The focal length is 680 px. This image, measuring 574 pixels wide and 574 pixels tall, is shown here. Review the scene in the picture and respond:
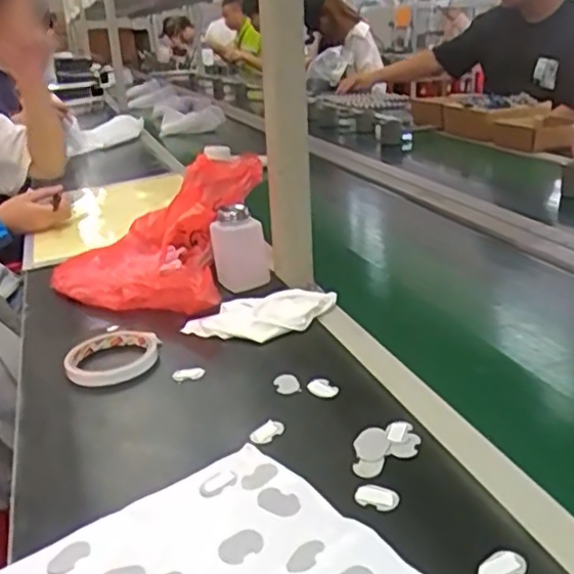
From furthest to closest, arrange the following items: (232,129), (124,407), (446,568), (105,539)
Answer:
(232,129)
(124,407)
(105,539)
(446,568)

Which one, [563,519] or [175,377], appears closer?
[563,519]

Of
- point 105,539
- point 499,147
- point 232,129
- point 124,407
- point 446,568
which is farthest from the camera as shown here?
point 232,129

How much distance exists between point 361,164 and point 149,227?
619 millimetres

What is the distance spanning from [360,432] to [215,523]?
0.136m

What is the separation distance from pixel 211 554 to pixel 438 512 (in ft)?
0.485

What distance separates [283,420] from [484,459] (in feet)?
0.529

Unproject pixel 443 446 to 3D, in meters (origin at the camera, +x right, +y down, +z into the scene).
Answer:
(0.116, 0.118, 0.500)

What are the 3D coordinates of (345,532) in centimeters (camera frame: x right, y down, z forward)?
(3.7, 15.4, 42.8)

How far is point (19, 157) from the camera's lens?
51.29 inches

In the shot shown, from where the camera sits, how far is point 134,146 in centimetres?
187.9

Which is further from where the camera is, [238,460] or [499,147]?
[499,147]

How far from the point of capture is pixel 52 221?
1133 millimetres

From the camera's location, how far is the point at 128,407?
62.2 centimetres

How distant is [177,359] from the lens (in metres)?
0.685

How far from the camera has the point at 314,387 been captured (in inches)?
23.52

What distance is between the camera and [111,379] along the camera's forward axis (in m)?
0.656

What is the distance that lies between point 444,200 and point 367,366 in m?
0.602

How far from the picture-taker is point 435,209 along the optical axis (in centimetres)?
112.1

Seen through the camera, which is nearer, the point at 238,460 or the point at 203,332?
the point at 238,460

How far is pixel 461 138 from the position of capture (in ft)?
5.622

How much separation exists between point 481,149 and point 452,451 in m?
1.277

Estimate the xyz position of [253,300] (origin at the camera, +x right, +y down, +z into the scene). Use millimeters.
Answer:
(-39, 15, 781)
